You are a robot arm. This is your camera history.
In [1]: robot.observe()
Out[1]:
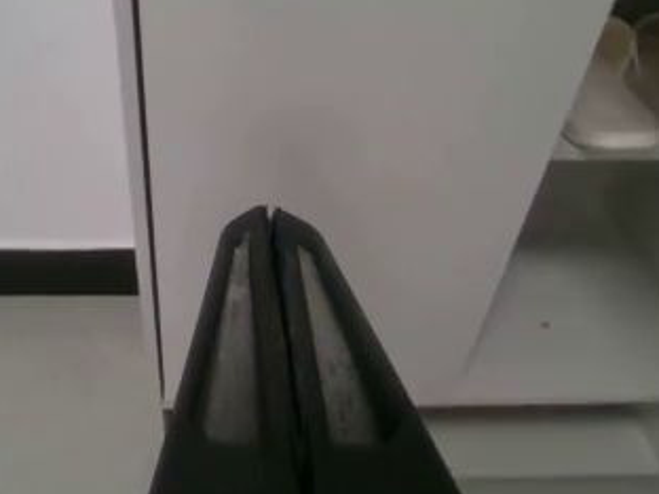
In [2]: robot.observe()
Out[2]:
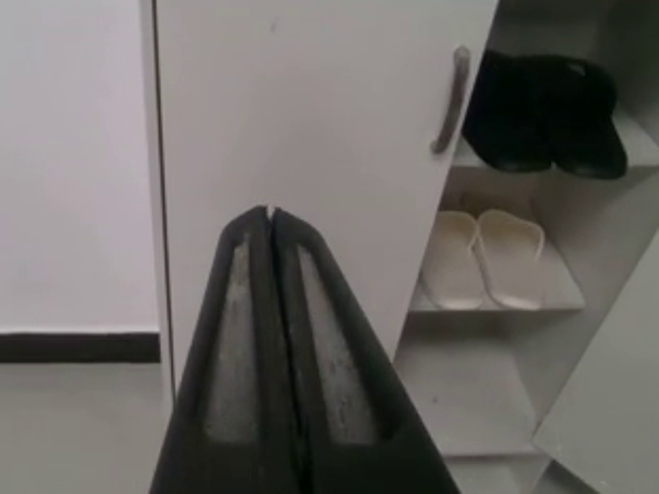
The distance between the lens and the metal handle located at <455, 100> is 62 cm.
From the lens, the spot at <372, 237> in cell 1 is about 52 cm away.
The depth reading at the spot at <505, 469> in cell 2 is 119 cm.
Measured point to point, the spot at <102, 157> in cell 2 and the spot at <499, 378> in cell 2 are 71 cm apart.
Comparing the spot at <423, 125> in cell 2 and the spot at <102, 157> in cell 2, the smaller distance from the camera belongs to the spot at <423, 125> in cell 2.
